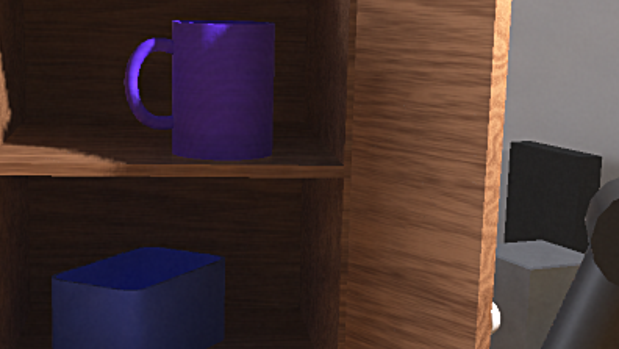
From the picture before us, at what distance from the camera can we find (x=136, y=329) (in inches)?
38.39

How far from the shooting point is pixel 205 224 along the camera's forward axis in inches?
46.76

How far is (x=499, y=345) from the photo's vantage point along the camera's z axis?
102.65 inches

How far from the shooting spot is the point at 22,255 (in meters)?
1.11

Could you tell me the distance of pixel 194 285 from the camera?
1043 millimetres

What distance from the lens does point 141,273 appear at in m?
1.13
